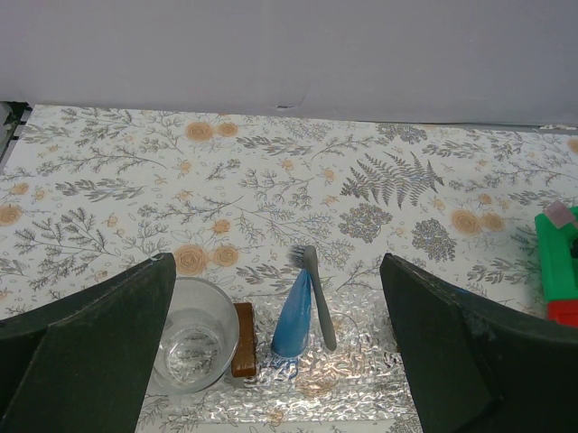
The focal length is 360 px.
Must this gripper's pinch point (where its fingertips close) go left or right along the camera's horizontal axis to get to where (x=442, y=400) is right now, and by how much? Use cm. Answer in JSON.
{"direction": "right", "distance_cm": 4.5}

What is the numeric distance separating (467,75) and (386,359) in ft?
1.410

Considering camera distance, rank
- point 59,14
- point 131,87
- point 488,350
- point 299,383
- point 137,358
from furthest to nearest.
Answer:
point 131,87, point 59,14, point 299,383, point 137,358, point 488,350

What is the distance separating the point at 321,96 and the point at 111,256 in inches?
14.45

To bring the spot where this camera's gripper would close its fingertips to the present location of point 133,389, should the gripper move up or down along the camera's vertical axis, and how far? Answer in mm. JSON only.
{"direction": "down", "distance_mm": 35}

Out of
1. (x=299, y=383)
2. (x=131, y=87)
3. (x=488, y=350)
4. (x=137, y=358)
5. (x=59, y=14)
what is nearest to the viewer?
(x=488, y=350)

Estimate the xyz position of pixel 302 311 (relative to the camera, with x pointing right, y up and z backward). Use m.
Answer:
(0.014, -0.063, -0.241)

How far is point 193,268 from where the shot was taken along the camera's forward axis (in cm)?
39.8

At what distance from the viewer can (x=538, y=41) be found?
19.26 inches

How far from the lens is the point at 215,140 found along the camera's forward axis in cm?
50.2

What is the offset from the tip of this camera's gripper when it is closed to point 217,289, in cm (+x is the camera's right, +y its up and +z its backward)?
(-4.9, -3.6, -12.5)

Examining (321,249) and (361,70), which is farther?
(361,70)

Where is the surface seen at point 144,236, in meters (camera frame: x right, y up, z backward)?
(-0.160, -0.020, -0.413)

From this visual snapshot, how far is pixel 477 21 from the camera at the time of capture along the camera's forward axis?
457mm

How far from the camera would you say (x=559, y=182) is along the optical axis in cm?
52.7

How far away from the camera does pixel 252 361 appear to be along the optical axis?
0.275m

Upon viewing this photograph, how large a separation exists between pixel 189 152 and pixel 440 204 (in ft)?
1.152

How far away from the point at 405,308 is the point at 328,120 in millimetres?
462

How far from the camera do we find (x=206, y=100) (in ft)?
1.731

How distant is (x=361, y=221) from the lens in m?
0.454

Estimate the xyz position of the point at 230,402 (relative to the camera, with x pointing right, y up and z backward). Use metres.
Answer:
(-0.048, -0.171, -0.329)

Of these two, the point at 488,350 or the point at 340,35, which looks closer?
the point at 488,350

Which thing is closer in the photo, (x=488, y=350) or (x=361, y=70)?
(x=488, y=350)

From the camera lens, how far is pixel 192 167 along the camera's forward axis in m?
0.473

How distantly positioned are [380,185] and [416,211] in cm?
6.0

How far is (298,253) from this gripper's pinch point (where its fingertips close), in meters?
0.266

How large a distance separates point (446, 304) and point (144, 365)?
96mm
